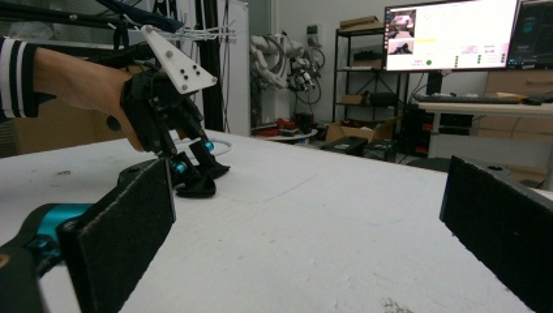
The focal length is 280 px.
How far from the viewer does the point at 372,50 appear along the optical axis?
3.007 metres

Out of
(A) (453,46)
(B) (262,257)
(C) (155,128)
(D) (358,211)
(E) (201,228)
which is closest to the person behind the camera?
(B) (262,257)

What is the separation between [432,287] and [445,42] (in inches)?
65.04

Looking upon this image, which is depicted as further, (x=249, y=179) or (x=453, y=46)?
(x=453, y=46)

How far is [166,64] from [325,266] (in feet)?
0.788

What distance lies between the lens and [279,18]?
3.417m

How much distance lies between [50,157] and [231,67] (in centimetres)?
186.9

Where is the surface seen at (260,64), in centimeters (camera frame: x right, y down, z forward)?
(-16.7, -92.4, 286.5)

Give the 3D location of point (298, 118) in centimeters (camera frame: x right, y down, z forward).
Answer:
(25.7, -45.9, 343.7)

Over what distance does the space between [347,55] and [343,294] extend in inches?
129.49

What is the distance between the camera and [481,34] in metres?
1.404

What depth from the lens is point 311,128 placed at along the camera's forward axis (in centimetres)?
331.9

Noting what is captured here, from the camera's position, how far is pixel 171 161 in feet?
1.111

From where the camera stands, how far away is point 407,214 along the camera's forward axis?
0.283 metres

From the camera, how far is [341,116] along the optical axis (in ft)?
11.198

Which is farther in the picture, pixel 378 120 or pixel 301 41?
pixel 301 41

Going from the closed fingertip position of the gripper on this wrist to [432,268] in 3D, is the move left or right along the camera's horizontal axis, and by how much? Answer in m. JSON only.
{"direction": "right", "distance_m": 0.104}

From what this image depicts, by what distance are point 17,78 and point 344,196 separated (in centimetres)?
36.2

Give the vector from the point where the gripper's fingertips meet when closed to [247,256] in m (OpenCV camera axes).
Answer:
(-0.032, 0.071, 0.108)

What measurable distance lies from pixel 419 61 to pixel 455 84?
54.23 inches

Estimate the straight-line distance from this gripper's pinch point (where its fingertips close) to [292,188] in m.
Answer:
0.242

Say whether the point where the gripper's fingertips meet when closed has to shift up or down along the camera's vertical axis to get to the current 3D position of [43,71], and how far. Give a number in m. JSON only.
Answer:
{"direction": "up", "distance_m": 0.095}

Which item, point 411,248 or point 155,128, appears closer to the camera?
point 411,248

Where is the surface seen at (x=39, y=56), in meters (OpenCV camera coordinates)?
(-0.246, -0.103, 0.292)

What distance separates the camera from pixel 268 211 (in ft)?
0.955

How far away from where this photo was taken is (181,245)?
0.235 metres

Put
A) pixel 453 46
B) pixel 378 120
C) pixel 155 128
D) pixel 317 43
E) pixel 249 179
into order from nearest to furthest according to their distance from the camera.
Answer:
pixel 155 128 < pixel 249 179 < pixel 453 46 < pixel 378 120 < pixel 317 43
